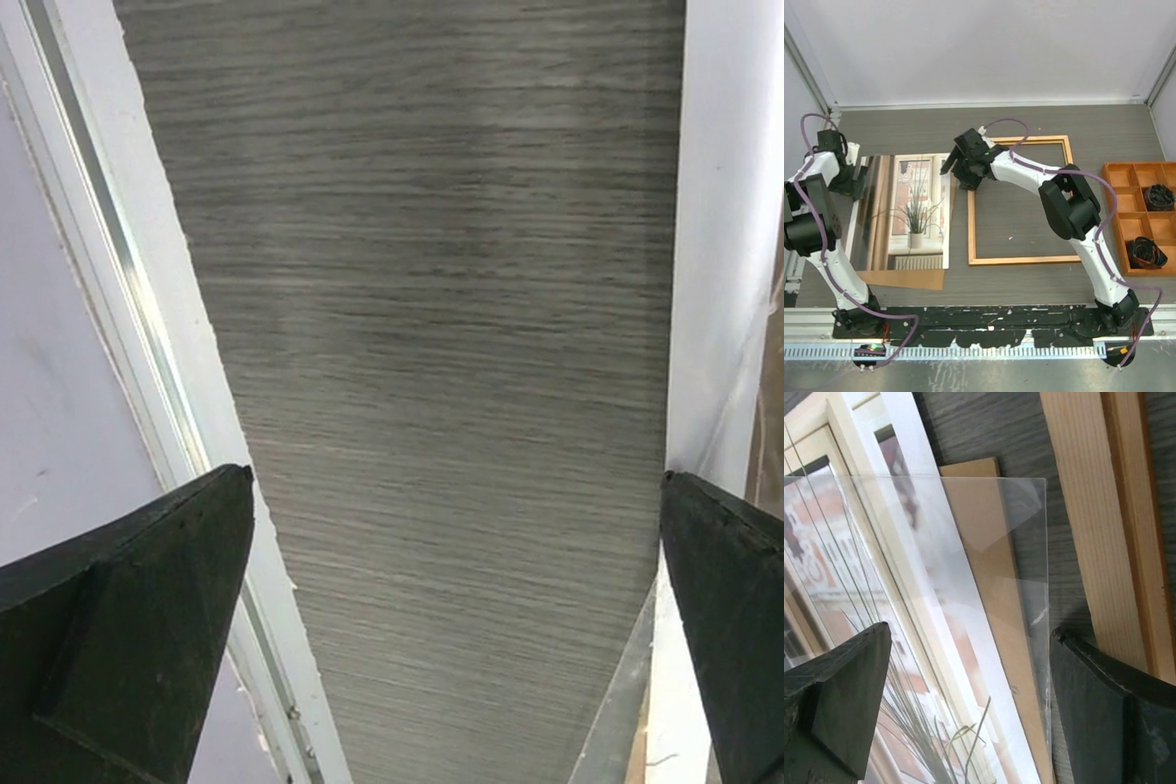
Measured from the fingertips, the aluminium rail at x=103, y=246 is 12.0 cm away.
